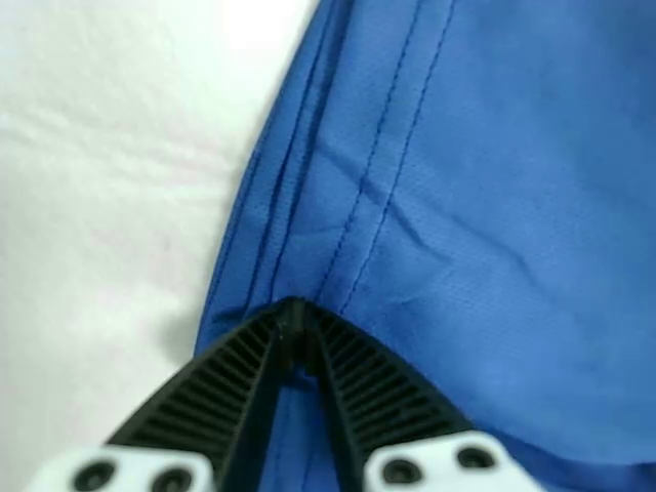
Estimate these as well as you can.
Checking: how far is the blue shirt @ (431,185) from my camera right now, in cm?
Somewhere near 11.1 cm.
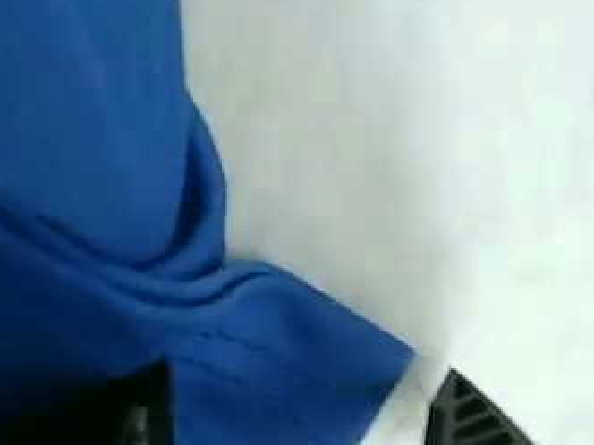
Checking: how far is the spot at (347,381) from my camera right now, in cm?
Somewhere near 12.2 cm.
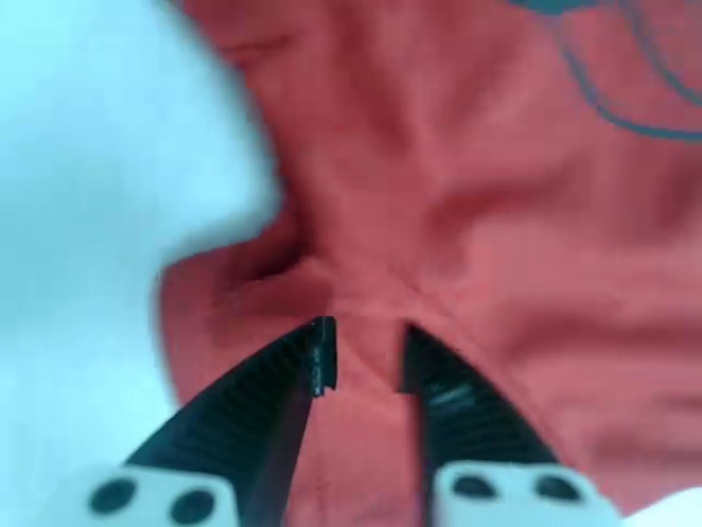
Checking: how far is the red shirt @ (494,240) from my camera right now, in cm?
Somewhere near 14.4 cm.
